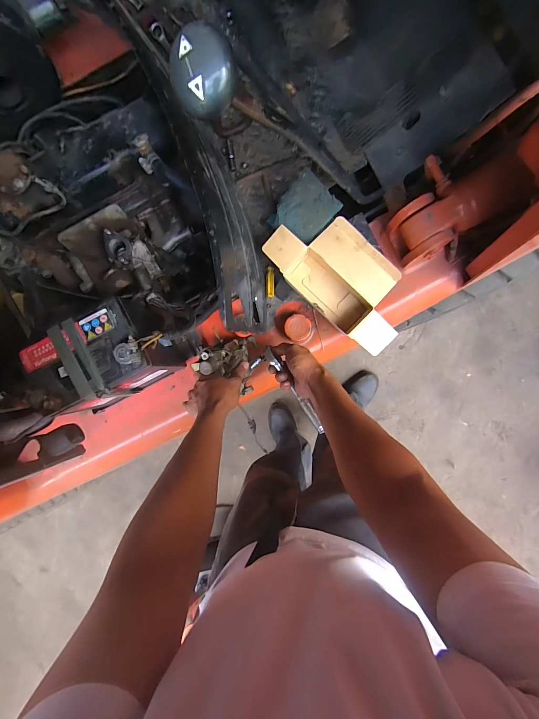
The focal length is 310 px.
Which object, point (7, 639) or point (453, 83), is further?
point (7, 639)

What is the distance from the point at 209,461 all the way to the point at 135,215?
53.8 cm

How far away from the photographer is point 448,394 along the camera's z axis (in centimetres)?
132.3

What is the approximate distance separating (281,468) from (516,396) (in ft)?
3.542

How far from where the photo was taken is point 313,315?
67.7cm

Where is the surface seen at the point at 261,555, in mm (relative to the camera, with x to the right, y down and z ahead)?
(-12, 290, 454)

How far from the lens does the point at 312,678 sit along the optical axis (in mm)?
182

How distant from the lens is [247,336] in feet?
2.132

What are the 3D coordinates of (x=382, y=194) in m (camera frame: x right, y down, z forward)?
(0.234, -0.342, 0.635)

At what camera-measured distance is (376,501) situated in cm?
34.3

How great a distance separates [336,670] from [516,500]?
1553 mm

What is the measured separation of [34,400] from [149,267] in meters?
0.314

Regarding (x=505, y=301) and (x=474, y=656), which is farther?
(x=505, y=301)

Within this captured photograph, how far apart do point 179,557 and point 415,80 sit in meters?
0.771

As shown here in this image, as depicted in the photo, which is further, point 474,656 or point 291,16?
point 291,16

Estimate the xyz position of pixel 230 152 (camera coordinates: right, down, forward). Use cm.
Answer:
(-8.6, -46.1, 68.5)

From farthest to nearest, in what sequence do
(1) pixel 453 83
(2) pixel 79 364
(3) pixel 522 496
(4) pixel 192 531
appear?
(3) pixel 522 496
(1) pixel 453 83
(2) pixel 79 364
(4) pixel 192 531

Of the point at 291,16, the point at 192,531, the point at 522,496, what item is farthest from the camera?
the point at 522,496

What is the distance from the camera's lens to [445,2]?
51.6cm

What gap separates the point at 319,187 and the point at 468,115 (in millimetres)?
275

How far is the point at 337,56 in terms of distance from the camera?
0.636m

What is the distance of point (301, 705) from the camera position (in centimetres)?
16.9

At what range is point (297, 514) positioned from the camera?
0.545 meters
